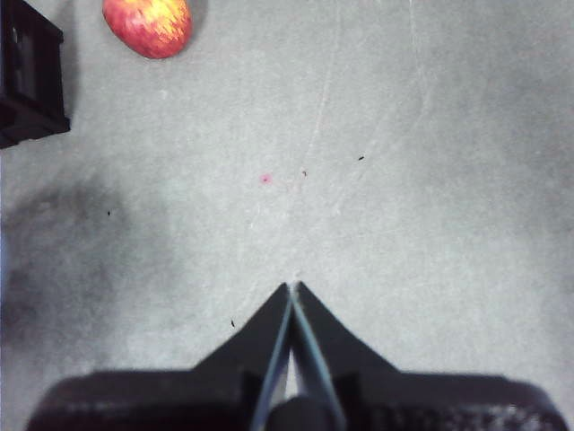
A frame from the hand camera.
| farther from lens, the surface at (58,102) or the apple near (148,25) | surface at (58,102) |
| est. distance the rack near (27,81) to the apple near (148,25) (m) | 0.128 |
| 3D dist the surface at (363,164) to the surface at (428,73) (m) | 0.100 |
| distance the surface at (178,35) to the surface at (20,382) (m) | 0.355 |
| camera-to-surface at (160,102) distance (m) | 0.404 |
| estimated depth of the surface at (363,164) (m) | 0.359 |
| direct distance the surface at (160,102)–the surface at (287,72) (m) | 0.130 |
